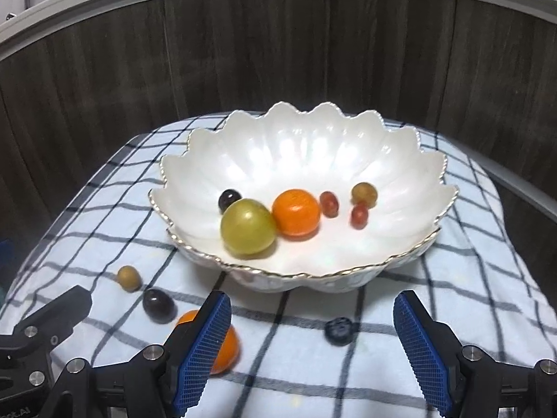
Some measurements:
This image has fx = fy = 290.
**Question:** Suppose I rotate this shot 90° counterclockwise to make it portrait. Will the blueberry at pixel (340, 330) sit higher or lower in the frame than the green fruit at pixel (249, 225)?
**Answer:** higher

**Question:** Measuring horizontal pixel position from the image's left edge, is the green fruit at pixel (249, 225) nearer to that edge than the blueberry?
**Answer:** yes

**Question:** Suppose the image is mirrored top-to-bottom; is the blueberry then positioned lower in it than the green fruit at pixel (249, 225)?
**Answer:** no

